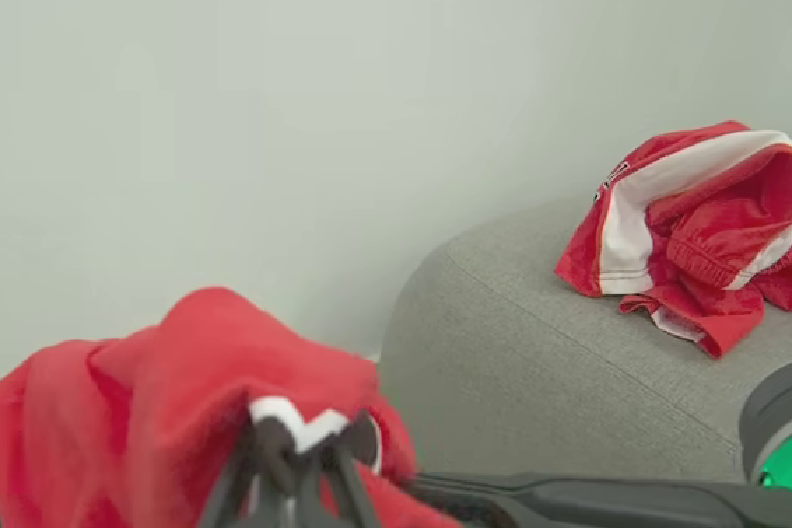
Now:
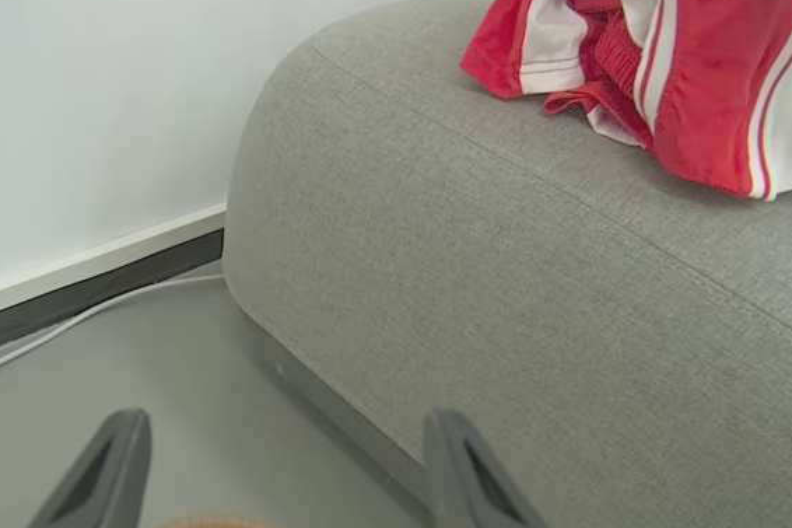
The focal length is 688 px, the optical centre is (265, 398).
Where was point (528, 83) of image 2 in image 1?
[605, 286]
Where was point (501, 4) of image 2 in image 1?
[584, 227]
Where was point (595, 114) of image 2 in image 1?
[658, 314]
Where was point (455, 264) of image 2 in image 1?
[545, 424]
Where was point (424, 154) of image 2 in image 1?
[522, 339]
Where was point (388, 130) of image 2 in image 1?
[496, 320]
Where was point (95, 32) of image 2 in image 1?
[284, 237]
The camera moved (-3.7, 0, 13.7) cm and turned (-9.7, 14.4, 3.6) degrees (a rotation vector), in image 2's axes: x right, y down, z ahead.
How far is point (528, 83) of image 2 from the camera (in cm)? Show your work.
Match in image 1: (605, 286)
Lens distortion: small
With the camera's turn undone = (605, 286) rotated by (9.7, -14.4, -3.6) degrees = (409, 161)
Shift in x = 409 − 528 = -119 px
Pixels from centre = 409 − 265 = 144 px
Depth = (focal length × move right − pixels from centre × move ahead) / shift = (688 × (-3.7) − 144 × 13.7) / (-119) = (-2545.6 − 1972.8) / (-119) = -4518.4 / (-119) = 38.0 cm
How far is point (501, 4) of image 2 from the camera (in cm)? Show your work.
Match in image 1: (584, 227)
Lens distortion: small
With the camera's turn undone = (584, 227) rotated by (9.7, -14.4, -3.6) degrees = (390, 101)
Shift in x = 390 − 501 = -111 px
Pixels from centre = 390 − 265 = 125 px
Depth = (focal length × move right − pixels from centre × move ahead) / shift = (688 × (-3.7) − 125 × 13.7) / (-111) = (-2545.6 − 1712.5) / (-111) = -4258.1 / (-111) = 38.4 cm
